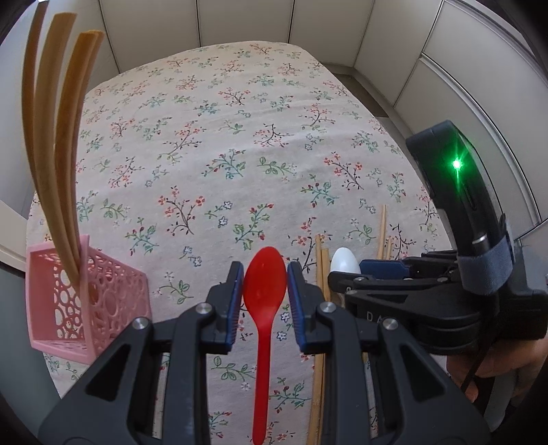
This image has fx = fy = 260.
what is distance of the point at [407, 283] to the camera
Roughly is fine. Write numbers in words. four inches
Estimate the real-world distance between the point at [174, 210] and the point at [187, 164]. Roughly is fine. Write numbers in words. two inches
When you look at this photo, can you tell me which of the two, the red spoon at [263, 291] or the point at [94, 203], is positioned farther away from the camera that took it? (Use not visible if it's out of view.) the point at [94, 203]
